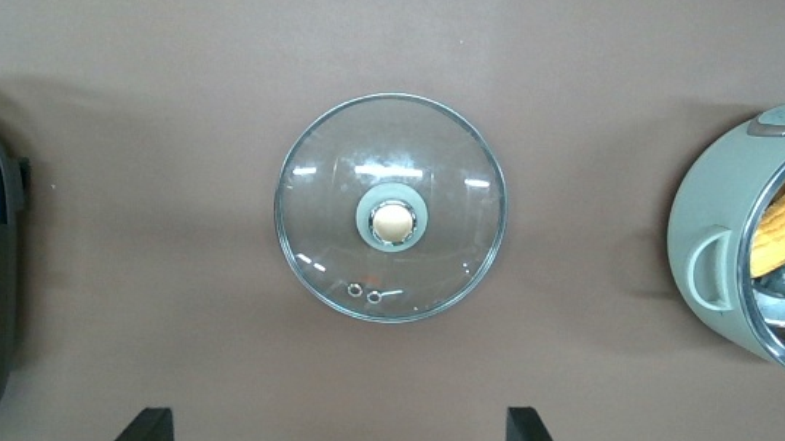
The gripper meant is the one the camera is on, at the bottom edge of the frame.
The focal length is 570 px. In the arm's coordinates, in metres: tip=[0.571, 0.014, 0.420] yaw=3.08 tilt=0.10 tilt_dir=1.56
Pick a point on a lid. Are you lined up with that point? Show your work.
Lid: pixel (391, 194)
Going straight down, the gripper lands at: (364, 194)
Gap right in the picture ≈ 0.026 m
Gap up in the picture ≈ 0.001 m
Picture right, in the arm's axes = (cos(yaw), sin(yaw)) = (cos(3.08), sin(3.08)) = (-0.998, 0.062)
Picture up, in the arm's axes = (-sin(yaw), cos(yaw)) = (-0.062, -0.998)
Move = gap right · picture right + gap up · picture up = 0.026 · (-0.998, 0.062) + 0.001 · (-0.062, -0.998) = (-0.026, 0.001) m
Target = tip + move = (0.571, 0.014) + (-0.026, 0.001) = (0.545, 0.015) m
Distance to move = √((-0.026)² + 0.001²) = 0.026 m
Lined up (within 0.02 m)? 0.026 ≥ 0.02, so no
